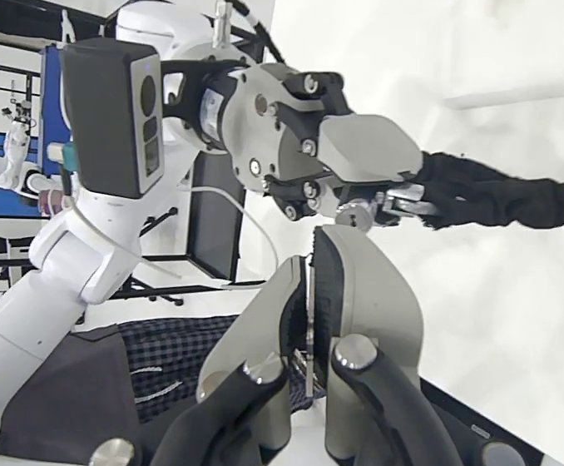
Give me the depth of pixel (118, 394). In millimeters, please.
About 809 millimeters.
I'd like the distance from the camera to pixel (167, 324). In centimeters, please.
About 95.9 centimeters.
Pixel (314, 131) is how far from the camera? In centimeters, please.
About 20.7 centimeters.
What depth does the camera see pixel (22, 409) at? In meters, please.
About 0.731 meters.
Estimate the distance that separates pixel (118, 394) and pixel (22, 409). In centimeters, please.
About 16.0 centimeters.
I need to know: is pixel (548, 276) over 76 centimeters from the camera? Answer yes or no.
No.
